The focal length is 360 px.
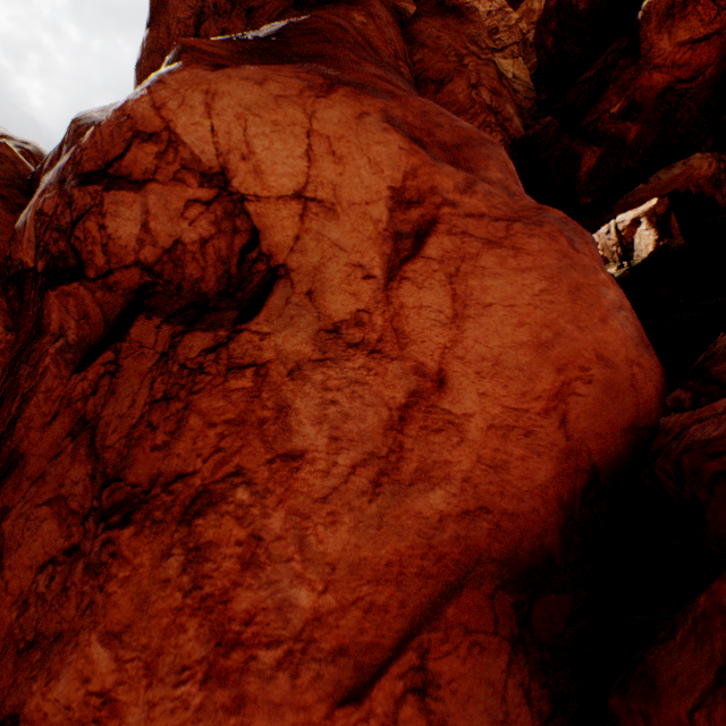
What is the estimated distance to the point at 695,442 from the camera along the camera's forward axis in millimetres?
5180

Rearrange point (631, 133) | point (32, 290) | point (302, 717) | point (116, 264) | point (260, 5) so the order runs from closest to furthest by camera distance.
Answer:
point (302, 717) → point (116, 264) → point (32, 290) → point (631, 133) → point (260, 5)

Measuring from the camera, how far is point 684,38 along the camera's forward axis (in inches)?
539

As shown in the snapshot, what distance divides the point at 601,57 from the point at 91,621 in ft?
89.2

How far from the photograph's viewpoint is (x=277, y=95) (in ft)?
26.0

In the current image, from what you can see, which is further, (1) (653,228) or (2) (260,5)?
(1) (653,228)

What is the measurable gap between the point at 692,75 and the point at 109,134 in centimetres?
2085

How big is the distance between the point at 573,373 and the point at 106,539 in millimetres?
8373

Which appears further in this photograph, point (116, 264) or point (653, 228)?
point (653, 228)

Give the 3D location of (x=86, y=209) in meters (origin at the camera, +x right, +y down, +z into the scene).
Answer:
(-5.92, -3.29, 7.77)

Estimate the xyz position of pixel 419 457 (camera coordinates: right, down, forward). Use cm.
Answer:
(90, 152, 583)

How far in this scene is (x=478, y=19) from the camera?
71.0ft

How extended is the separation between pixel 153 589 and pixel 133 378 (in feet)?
12.6

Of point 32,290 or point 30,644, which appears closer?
point 30,644

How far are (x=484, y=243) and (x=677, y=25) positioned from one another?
1512 centimetres

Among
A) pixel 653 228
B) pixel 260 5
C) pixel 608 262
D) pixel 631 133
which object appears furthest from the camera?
pixel 608 262

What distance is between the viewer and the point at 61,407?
732cm

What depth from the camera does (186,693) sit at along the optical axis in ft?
13.7

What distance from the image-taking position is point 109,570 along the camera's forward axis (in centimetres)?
496

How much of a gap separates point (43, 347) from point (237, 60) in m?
8.45

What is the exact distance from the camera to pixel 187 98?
305 inches

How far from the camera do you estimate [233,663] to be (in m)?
4.37

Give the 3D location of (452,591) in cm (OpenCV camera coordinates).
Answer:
(132, 338, 538)
